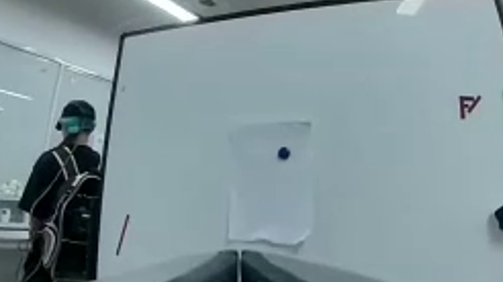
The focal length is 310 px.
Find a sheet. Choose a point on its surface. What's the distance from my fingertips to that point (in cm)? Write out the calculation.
Where the fingertips would meet: pixel (217, 244), depth ≈ 10.7 cm
Sheet: pixel (275, 180), depth ≈ 78.0 cm
Ahead = object depth - fingertip depth = 78.0 - 10.7 = 67.3 cm
Right of the fingertips ≈ 10.6 cm
Down from the fingertips ≈ 15.8 cm
Total distance = √(ahead² + right² + down²) = √(67.3² + 10.6² + 15.8²) = 69.9 cm
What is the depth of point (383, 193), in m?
0.679
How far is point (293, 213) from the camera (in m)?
0.740
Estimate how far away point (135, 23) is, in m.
4.365
